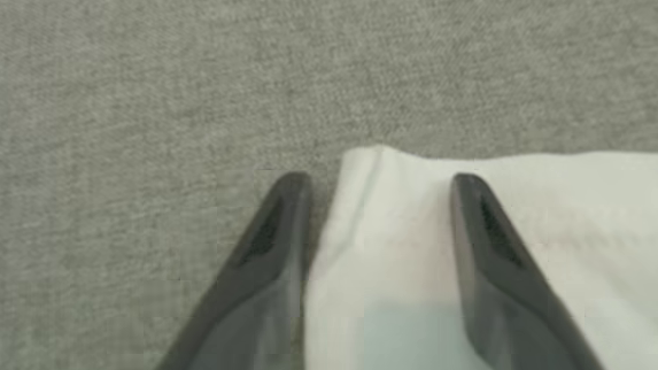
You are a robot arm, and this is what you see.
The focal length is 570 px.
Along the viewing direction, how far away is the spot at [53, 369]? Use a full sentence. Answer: Relative to the camera, the spot at [53, 369] sits at a depth of 9.2 centimeters.
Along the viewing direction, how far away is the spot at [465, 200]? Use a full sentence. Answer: Relative to the camera, the spot at [465, 200] sits at a depth of 9.2 centimeters.
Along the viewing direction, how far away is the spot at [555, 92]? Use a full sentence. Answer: Relative to the camera, the spot at [555, 92] sits at a depth of 10.3 centimeters.
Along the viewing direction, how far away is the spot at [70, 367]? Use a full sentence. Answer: Relative to the camera, the spot at [70, 367] sits at a depth of 9.2 centimeters.
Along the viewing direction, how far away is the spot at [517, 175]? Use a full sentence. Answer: Relative to the camera, the spot at [517, 175] sits at a depth of 10.0 centimeters.
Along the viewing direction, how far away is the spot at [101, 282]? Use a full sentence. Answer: Relative to the camera, the spot at [101, 282] sits at a depth of 9.7 centimeters.
